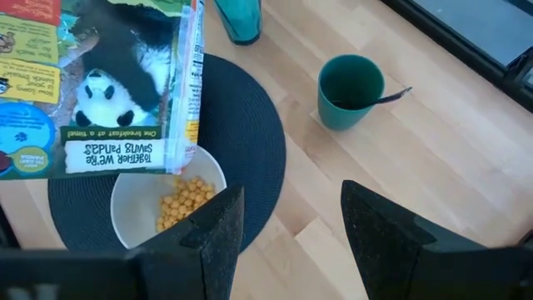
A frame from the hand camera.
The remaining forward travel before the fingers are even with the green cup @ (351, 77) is 28.6cm.
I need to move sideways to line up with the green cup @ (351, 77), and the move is 10.6cm to the right.
